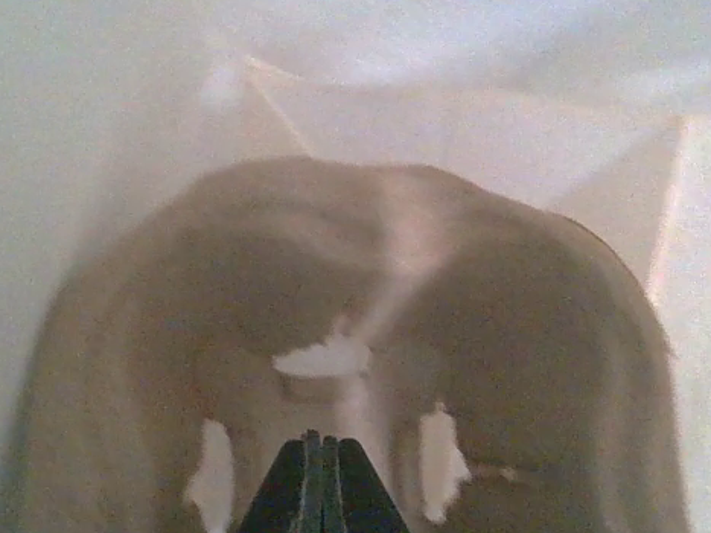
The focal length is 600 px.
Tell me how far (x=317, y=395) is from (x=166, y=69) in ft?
0.255

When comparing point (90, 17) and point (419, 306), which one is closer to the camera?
point (90, 17)

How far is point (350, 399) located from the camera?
0.438 feet

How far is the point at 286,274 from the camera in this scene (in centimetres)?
12.3

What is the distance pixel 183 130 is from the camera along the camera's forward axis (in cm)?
13.0

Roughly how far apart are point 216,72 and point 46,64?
41 millimetres

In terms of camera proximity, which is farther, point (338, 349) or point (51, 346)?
point (338, 349)

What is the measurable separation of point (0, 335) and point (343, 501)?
0.068 meters

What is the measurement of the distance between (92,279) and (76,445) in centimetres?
3.0

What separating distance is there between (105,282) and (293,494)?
0.057 metres

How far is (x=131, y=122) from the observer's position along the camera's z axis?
0.389 ft

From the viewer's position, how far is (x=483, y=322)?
0.408ft

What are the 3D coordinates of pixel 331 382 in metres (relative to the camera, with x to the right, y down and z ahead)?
(-0.006, 0.026, 0.132)

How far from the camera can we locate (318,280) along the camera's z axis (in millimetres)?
125

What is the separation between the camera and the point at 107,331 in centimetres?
10.5

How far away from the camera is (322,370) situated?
132 mm

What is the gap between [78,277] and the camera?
10.7cm

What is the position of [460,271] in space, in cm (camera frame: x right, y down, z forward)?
(2.1, 0.1, 12.5)

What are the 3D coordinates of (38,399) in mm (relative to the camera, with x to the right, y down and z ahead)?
(-56, 24, 101)

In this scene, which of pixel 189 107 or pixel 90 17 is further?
pixel 189 107

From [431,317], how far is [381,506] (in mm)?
61
